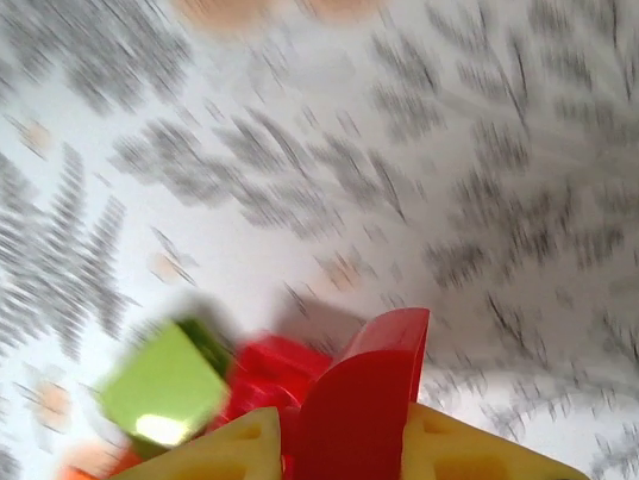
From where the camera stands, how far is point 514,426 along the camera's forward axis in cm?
14.0

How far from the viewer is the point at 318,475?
82 mm

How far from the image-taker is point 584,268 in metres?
0.138

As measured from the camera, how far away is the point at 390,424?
0.080 metres

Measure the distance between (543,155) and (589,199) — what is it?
19 mm

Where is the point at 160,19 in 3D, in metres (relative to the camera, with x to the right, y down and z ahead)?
(-0.057, -0.079, 0.170)

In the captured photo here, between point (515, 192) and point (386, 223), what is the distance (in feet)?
0.135

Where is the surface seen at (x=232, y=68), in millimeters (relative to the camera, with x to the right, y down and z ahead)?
(-30, -59, 164)

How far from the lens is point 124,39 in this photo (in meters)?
0.173

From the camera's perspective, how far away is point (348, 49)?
0.155 m

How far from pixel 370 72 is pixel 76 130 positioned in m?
0.111

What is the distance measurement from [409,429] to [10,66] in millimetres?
198

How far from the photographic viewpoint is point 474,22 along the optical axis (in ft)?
0.482

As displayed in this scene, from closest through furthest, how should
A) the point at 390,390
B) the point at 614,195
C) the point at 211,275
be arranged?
the point at 390,390 < the point at 614,195 < the point at 211,275

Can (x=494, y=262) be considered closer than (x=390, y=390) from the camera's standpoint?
No

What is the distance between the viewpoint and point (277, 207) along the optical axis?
158 mm

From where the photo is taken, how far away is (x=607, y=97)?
0.452 feet

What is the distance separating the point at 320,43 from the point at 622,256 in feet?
0.383

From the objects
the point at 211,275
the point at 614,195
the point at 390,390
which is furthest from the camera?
the point at 211,275

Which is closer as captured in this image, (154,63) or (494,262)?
(494,262)

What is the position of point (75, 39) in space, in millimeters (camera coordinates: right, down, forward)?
(-91, -75, 177)

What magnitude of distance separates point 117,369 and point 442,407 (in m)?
0.116

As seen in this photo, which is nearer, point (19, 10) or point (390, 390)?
point (390, 390)
